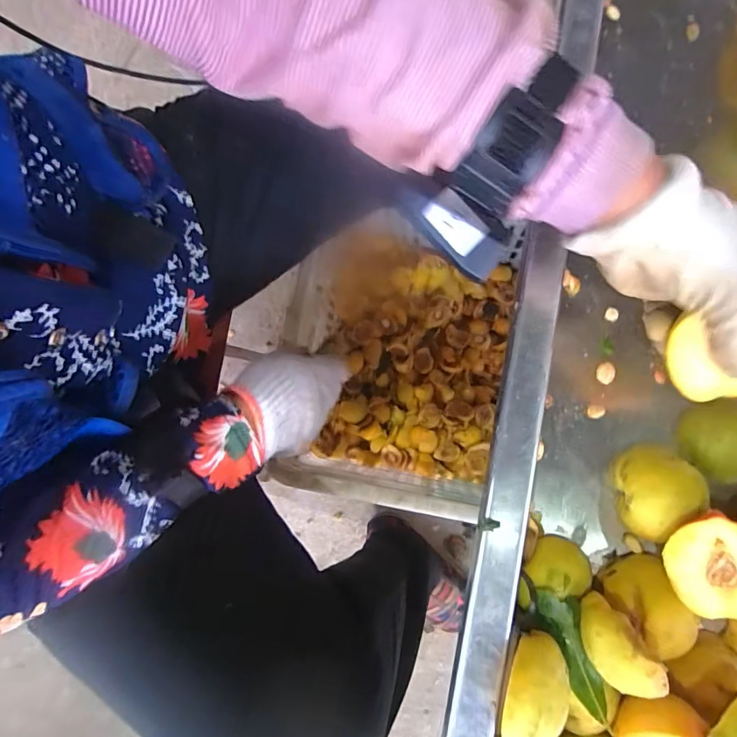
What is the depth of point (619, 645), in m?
0.25
